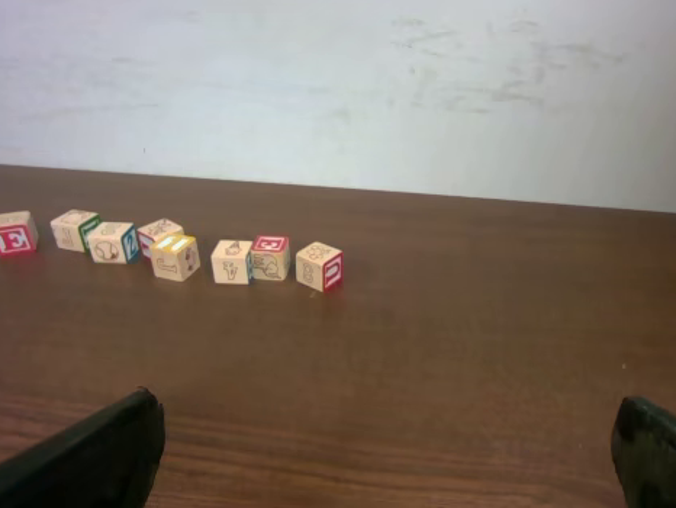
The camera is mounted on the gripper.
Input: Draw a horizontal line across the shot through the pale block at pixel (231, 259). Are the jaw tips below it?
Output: Yes.
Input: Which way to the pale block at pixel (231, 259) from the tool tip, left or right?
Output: For the pale block at pixel (231, 259), it's left.
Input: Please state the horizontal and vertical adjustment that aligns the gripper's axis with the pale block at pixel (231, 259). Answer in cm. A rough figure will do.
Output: It's 14 centimetres left and 11 centimetres down in the gripper's frame.
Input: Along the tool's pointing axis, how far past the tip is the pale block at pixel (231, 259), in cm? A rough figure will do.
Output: Looks like 30 centimetres.
